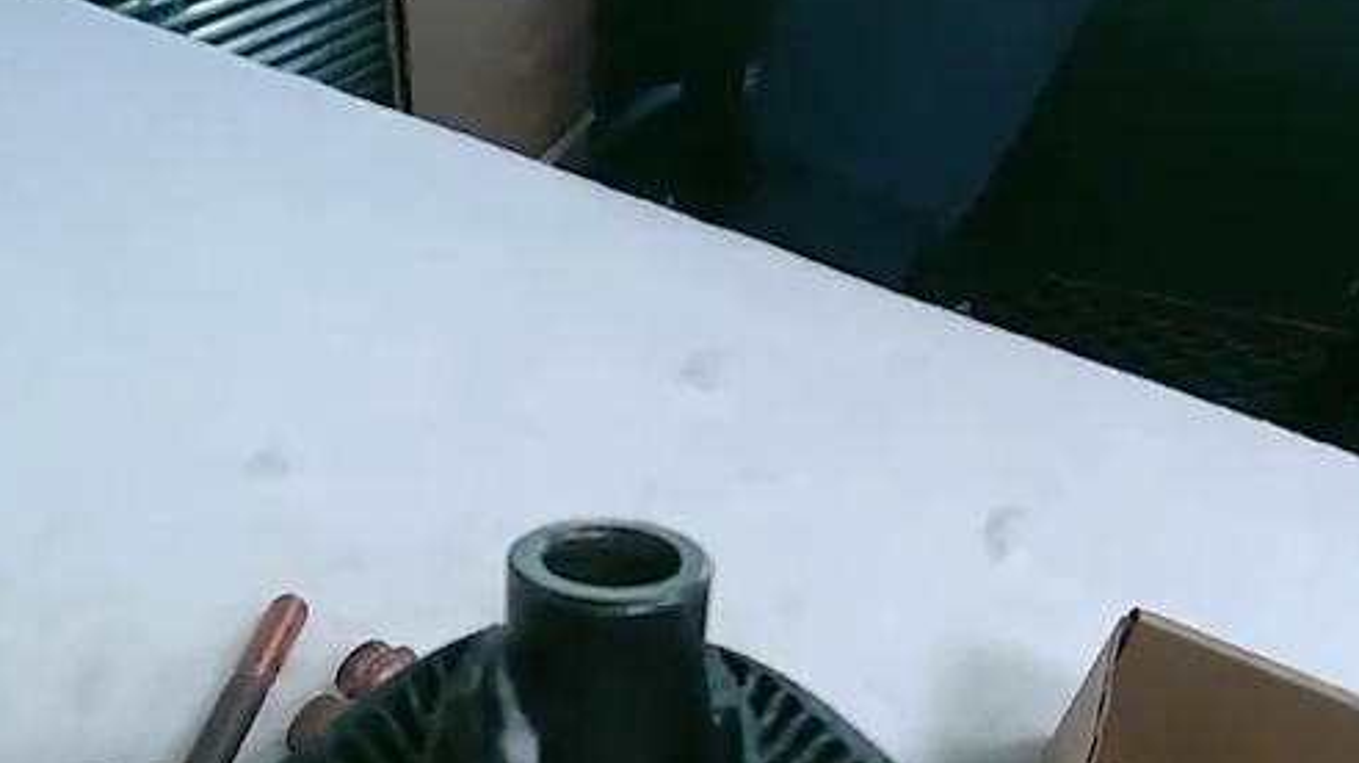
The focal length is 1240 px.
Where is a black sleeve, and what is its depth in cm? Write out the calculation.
Pixel: (600, 720)
Edge pixels: (528, 728), (711, 728)
Apparent size = 711 - 528 = 183 px
True size ~ 1.8 cm
Depth = focal length * true size / apparent size = 1240 * 1.8 / 183 = 12.2 cm
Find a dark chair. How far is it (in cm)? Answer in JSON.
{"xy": [1244, 109], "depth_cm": 65.0}
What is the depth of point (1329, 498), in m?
0.455
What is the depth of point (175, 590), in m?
0.328
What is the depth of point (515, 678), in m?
0.122
